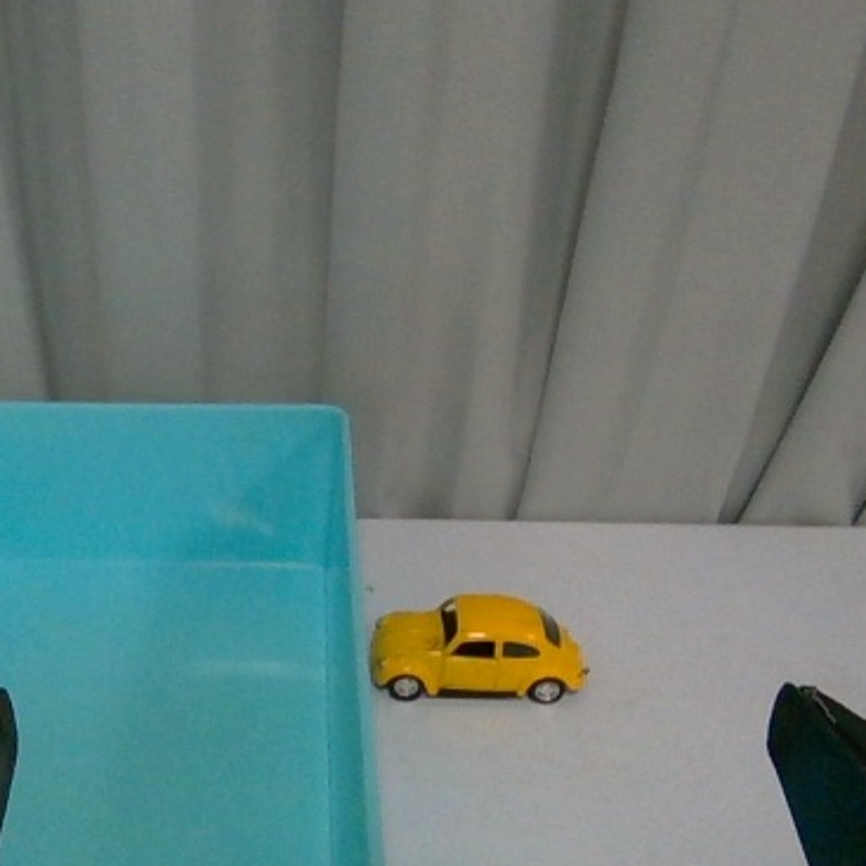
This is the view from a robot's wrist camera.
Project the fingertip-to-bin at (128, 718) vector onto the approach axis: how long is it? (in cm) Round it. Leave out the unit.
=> 26
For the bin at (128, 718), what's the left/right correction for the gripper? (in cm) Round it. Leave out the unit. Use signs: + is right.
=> -9
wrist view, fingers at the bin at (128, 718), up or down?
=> down
